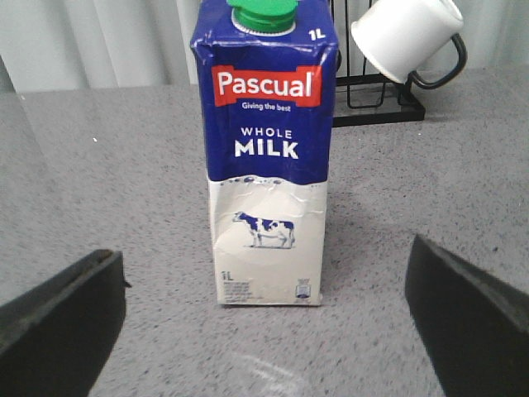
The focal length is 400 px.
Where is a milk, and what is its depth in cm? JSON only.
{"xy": [267, 84], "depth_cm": 20.2}
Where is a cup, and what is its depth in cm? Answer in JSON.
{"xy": [399, 33], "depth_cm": 42.5}
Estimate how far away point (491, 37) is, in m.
0.626
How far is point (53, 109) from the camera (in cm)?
60.2
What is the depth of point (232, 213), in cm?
24.7
